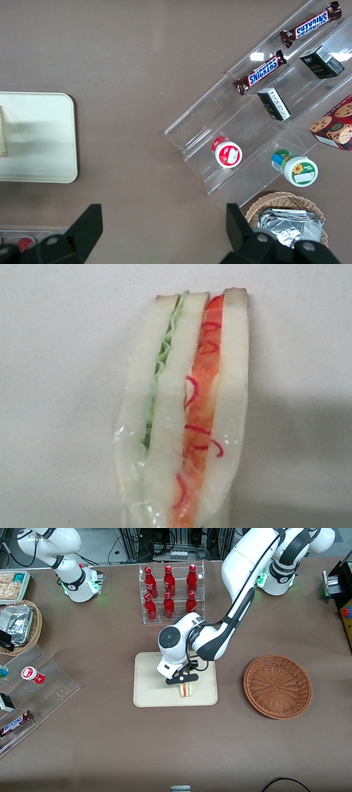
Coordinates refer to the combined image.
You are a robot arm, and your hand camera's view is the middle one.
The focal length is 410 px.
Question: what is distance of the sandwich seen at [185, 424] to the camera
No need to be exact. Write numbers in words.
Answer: Sixteen centimetres

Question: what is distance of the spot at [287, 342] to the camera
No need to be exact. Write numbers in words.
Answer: Twenty centimetres

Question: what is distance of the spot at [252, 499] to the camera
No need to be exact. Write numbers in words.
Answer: Twenty-two centimetres

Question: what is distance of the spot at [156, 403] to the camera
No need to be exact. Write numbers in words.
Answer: Sixteen centimetres

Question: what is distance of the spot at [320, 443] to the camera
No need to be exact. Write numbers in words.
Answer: Twenty-one centimetres

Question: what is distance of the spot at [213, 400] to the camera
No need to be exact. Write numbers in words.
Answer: Sixteen centimetres

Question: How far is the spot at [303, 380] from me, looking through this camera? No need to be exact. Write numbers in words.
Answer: Twenty centimetres

